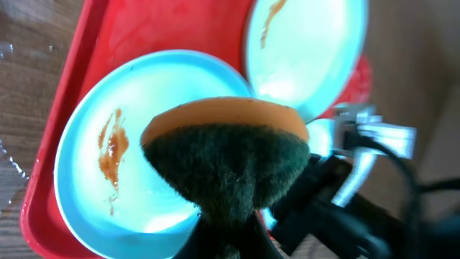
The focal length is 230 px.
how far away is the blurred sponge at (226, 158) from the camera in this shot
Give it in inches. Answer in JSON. {"value_in": 2.7}
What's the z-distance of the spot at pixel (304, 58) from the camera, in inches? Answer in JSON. {"value_in": 11.2}
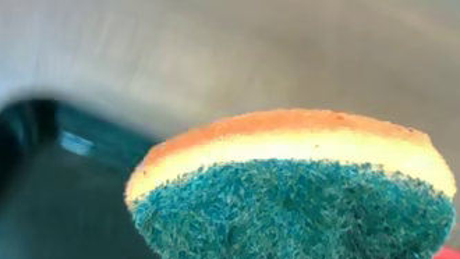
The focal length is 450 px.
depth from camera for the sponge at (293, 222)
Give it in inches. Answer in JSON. {"value_in": 2.7}
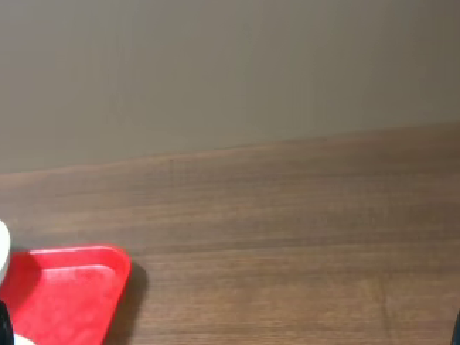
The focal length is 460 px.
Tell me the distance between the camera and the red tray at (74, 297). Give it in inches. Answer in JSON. {"value_in": 15.8}
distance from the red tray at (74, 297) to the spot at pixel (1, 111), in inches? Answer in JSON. {"value_in": 13.9}
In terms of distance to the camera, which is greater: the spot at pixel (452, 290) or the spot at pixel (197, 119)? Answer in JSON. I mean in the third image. {"value": "spot at pixel (197, 119)"}
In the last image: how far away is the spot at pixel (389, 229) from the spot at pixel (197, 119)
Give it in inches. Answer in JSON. {"value_in": 11.9}
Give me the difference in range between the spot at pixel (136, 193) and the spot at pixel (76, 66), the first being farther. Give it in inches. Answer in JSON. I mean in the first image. {"value_in": 2.1}
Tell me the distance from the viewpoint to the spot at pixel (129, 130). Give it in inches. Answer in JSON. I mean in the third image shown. {"value_in": 25.0}
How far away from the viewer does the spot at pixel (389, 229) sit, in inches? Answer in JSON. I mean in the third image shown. {"value_in": 16.5}
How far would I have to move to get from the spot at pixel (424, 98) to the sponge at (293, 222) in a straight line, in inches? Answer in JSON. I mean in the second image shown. {"value_in": 13.7}
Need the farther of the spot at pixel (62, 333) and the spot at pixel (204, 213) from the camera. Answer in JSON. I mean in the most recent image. {"value": "spot at pixel (204, 213)"}
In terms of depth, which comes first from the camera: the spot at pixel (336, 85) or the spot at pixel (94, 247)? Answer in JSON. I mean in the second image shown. {"value": "spot at pixel (94, 247)"}
